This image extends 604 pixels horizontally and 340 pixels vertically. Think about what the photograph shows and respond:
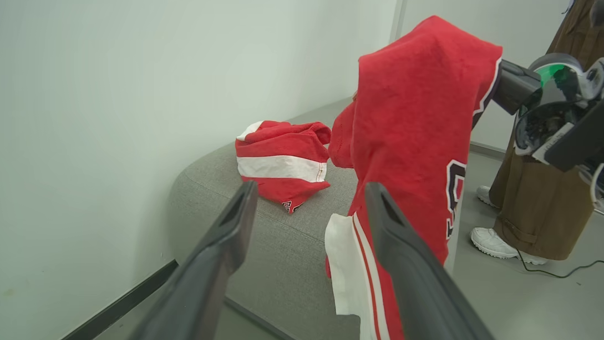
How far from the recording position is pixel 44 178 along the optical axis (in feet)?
1.336

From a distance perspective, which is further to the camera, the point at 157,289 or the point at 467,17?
the point at 467,17

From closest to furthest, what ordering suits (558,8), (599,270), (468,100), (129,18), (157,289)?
(468,100), (129,18), (157,289), (599,270), (558,8)

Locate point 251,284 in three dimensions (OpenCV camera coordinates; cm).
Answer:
(-9.2, 21.3, 48.5)

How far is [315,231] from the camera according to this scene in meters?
0.420

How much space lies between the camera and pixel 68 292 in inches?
19.06

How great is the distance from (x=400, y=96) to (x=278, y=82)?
2.194 feet

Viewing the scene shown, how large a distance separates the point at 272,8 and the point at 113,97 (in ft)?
1.475

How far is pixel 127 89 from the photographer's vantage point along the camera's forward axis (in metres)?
0.477

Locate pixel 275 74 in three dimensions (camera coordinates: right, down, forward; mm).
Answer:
(-74, -281, 800)

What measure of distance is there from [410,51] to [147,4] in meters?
0.472

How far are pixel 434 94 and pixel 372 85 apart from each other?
0.047 meters

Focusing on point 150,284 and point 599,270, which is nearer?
point 150,284

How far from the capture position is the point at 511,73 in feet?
0.676

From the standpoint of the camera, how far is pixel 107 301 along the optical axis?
0.565 m

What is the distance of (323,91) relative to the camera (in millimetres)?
1065

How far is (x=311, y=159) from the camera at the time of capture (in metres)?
0.465

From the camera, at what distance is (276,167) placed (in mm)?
453

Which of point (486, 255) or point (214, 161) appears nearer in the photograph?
point (214, 161)

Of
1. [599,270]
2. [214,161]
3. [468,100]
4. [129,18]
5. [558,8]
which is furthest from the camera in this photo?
[558,8]

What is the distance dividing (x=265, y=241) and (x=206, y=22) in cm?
46.5

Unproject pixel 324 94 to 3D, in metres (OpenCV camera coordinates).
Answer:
(0.094, -0.303, 1.082)

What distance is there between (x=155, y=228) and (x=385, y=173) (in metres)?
0.598
